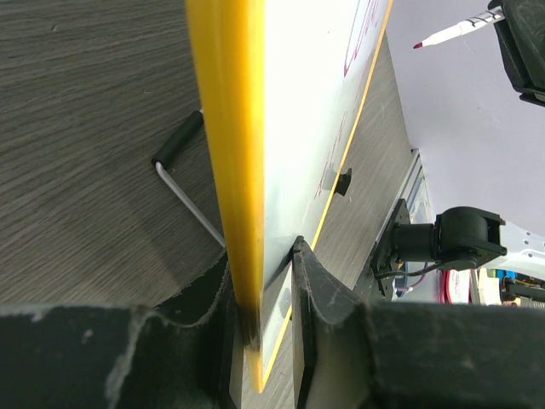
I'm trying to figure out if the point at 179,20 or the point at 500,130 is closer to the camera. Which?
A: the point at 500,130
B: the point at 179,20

B

